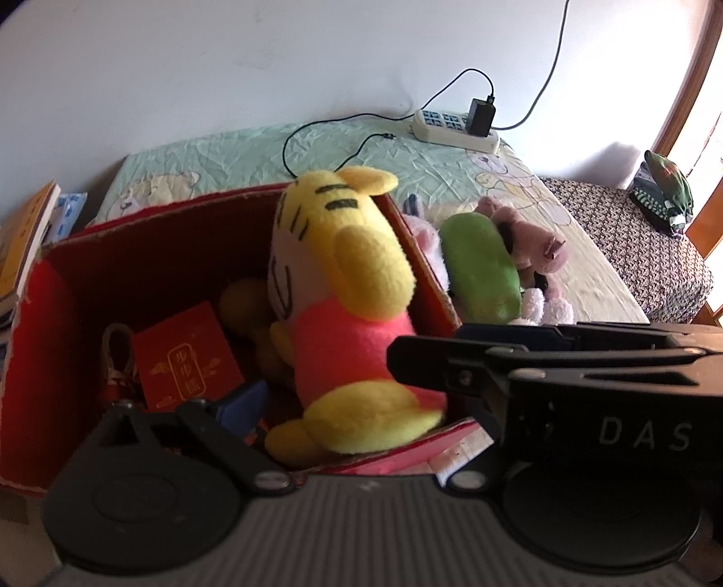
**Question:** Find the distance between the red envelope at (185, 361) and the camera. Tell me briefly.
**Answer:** Along the camera's viewing axis, the red envelope at (185, 361) is 22.6 centimeters out.

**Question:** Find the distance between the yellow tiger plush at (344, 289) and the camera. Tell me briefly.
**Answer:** Along the camera's viewing axis, the yellow tiger plush at (344, 289) is 15.0 centimeters out.

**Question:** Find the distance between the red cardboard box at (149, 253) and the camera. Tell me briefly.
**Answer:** Along the camera's viewing axis, the red cardboard box at (149, 253) is 22.0 centimeters out.

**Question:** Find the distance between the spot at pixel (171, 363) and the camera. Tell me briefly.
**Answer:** Along the camera's viewing axis, the spot at pixel (171, 363) is 22.3 centimeters out.

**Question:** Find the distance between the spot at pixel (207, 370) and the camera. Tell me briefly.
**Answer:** Along the camera's viewing axis, the spot at pixel (207, 370) is 22.5 centimeters out.

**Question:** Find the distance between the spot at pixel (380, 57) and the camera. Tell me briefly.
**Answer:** Along the camera's viewing axis, the spot at pixel (380, 57) is 51.6 centimeters out.

